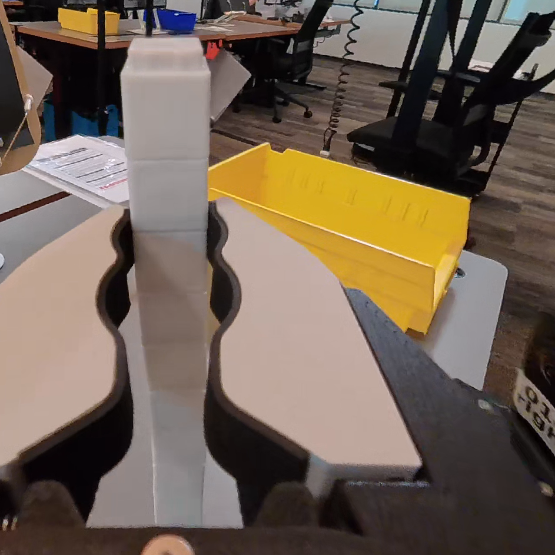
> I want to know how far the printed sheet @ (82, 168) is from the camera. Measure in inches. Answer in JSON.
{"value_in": 30.0}
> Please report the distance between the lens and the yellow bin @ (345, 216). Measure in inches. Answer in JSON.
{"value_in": 27.6}
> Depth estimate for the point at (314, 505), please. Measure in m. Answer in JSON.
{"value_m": 0.066}
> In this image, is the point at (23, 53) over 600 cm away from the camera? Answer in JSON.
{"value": false}
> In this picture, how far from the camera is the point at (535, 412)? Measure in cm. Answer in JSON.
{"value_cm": 24.2}
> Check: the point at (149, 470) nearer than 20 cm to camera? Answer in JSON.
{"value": false}
